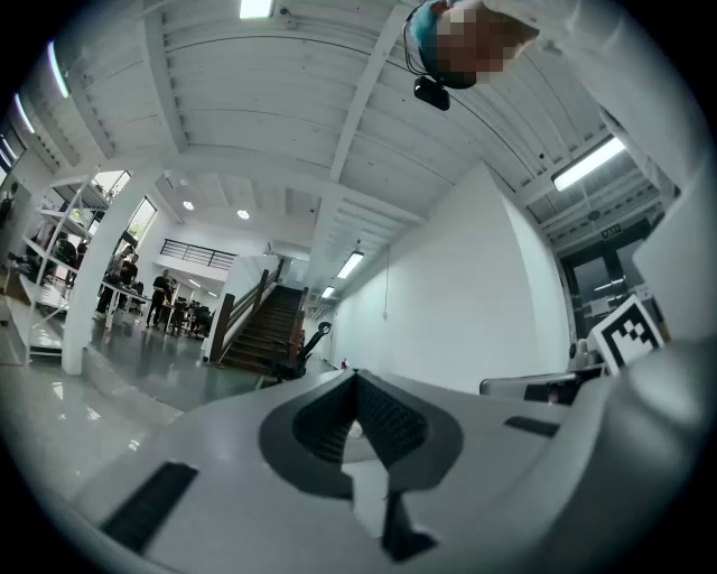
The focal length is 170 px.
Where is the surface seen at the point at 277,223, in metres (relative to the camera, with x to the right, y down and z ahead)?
(-3.416, -2.716, 6.571)

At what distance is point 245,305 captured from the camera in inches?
140.77

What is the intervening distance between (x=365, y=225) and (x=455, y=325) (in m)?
1.891

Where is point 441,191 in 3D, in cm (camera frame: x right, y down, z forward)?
(98.6, -112.1, 169.3)

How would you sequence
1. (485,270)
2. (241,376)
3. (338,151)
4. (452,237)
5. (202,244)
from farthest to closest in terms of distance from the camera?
1. (202,244)
2. (241,376)
3. (452,237)
4. (338,151)
5. (485,270)

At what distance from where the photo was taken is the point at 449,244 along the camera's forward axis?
152.9 cm

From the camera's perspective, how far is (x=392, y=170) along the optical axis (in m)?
1.572

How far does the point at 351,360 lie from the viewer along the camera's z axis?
11.097 ft

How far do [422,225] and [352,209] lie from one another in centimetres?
97.3

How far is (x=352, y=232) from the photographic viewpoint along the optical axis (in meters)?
2.691

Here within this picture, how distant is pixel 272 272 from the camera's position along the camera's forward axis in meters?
5.871

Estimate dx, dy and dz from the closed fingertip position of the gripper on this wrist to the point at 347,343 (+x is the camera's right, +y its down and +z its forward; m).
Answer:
(-0.231, 1.280, 3.747)

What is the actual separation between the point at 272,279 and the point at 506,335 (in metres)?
6.517

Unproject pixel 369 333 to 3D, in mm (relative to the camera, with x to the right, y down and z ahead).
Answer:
(208, 818, 2904)

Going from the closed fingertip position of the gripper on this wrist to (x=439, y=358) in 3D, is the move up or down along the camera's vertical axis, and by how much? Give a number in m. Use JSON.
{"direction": "down", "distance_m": 0.581}

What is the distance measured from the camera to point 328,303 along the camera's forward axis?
587.1 cm

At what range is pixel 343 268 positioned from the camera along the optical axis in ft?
10.433

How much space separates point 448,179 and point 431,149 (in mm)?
415

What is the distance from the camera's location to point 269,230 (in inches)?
254.75

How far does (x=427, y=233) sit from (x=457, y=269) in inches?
28.71

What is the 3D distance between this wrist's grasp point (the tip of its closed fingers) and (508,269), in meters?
1.326

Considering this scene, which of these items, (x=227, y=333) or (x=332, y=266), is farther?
(x=332, y=266)

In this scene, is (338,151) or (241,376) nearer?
(338,151)

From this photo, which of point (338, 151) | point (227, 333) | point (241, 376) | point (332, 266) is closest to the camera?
point (338, 151)

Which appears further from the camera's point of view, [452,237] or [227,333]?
[227,333]

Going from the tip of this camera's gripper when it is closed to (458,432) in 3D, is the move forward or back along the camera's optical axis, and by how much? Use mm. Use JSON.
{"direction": "back", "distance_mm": 53}

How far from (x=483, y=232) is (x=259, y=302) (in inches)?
201.62
